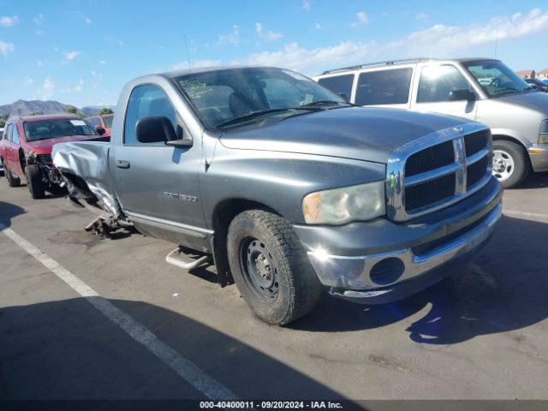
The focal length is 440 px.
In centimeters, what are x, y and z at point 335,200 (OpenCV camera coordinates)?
(37, -3, 263)

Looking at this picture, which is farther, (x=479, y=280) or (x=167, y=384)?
(x=479, y=280)

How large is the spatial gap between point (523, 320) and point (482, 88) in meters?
4.78

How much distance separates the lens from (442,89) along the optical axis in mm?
7168

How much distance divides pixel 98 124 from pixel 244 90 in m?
16.0

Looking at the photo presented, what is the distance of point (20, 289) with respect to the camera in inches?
179

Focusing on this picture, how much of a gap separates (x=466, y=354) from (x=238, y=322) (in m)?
1.64

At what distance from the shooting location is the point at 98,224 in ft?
20.6

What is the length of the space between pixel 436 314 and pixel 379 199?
121 centimetres

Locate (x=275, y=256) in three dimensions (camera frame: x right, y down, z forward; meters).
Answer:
(0.01, 0.34, 2.93)

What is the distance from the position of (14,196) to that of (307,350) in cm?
998

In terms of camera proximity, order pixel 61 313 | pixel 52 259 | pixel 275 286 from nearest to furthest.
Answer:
pixel 275 286 < pixel 61 313 < pixel 52 259

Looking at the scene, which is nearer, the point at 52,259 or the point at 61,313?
the point at 61,313

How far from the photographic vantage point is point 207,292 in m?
4.05

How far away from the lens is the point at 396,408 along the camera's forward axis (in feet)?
7.81

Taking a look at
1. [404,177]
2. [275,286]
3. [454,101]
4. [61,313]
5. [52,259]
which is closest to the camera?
[404,177]

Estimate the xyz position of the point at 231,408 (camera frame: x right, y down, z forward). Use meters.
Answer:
(-0.24, 1.16, 2.51)

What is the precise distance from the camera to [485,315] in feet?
10.4

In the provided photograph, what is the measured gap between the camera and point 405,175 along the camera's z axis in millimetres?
2656

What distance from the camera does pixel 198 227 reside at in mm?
3658

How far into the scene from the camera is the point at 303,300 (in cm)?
298

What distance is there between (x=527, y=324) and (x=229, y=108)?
2744 mm
